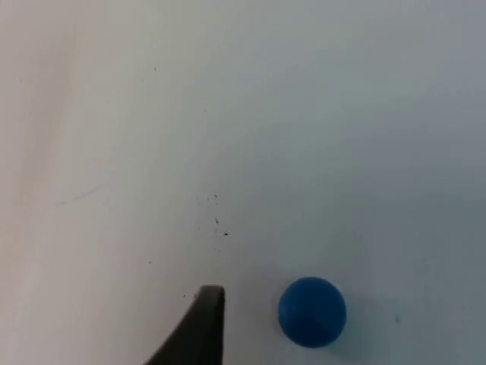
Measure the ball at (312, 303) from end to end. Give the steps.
Actual size ≈ 4.3 cm
Endpoints: (312, 277), (312, 347)
Size in the image = 347 − 277 = 70 px
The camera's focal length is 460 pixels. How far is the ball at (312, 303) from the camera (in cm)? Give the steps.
Depth = focal length × actual size / size in the image = 460 × 4.3 / 70 = 28.3 cm
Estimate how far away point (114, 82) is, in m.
0.389
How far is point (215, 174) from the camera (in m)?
0.358
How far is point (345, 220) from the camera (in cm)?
34.5
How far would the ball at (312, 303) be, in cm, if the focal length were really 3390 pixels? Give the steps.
Depth = focal length × actual size / size in the image = 3390 × 4.3 / 70 = 208.2 cm
